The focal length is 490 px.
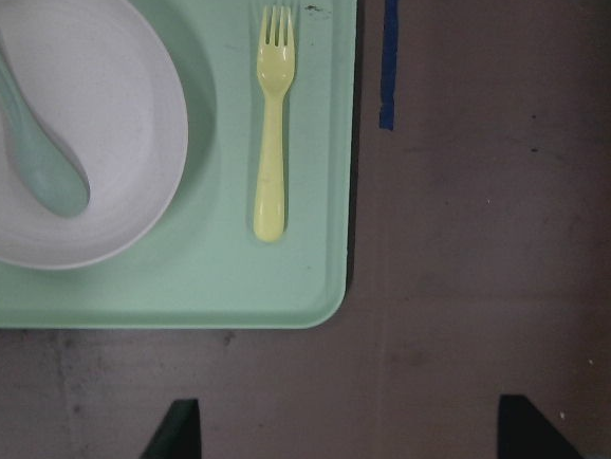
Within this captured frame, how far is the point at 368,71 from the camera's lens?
1.103 feet

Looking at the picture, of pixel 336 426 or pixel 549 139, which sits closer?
pixel 549 139

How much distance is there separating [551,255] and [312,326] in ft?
0.619

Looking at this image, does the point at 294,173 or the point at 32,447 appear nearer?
the point at 294,173

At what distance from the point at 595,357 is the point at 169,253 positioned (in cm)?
34.6

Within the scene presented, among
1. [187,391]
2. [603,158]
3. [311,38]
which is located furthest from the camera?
[187,391]

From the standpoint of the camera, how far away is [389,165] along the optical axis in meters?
0.351

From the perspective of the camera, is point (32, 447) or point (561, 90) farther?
point (32, 447)

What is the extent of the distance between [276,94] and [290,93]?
11mm

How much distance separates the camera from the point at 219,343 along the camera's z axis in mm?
381

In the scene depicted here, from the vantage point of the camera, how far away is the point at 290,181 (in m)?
0.352

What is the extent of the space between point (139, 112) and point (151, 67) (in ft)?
0.104

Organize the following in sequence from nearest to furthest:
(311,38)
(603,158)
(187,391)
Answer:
(311,38)
(603,158)
(187,391)

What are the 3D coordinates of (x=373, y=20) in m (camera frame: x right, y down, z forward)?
(0.046, -0.140, 0.329)

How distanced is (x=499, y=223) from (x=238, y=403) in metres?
0.247

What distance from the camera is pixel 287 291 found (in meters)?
0.371

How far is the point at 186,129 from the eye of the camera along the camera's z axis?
314mm

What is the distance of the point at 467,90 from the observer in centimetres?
33.9

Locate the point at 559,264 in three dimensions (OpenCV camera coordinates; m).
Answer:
(0.193, 0.027, 0.371)

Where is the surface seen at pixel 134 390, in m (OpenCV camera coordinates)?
(-0.136, 0.128, 0.389)

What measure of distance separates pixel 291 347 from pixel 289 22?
0.774ft

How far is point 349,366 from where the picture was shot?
1.274 feet

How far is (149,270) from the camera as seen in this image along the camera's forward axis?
36.5cm
